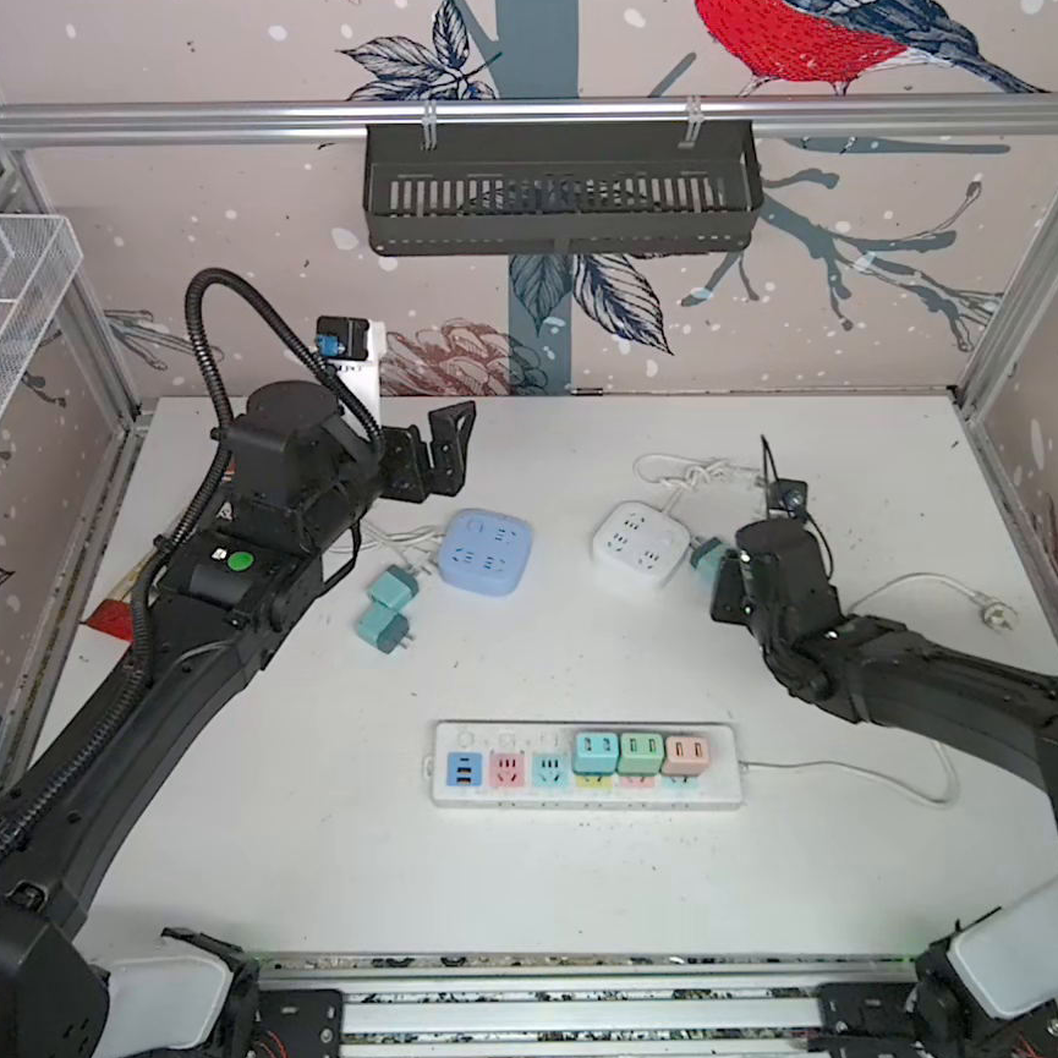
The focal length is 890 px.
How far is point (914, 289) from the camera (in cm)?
115.0
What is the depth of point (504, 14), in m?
0.903
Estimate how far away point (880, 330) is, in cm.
119.5
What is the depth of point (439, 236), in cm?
93.3
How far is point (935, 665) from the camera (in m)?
0.602
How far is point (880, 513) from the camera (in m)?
1.110
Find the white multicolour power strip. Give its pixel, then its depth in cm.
(531, 765), 87.6 cm
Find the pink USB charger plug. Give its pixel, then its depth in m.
(686, 756), 0.833 m
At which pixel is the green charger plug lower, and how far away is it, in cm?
(640, 752), 83.4 cm
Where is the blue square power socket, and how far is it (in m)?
(488, 552), 1.042 m
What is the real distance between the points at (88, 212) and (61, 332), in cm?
16.7
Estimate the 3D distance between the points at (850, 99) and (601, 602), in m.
0.614
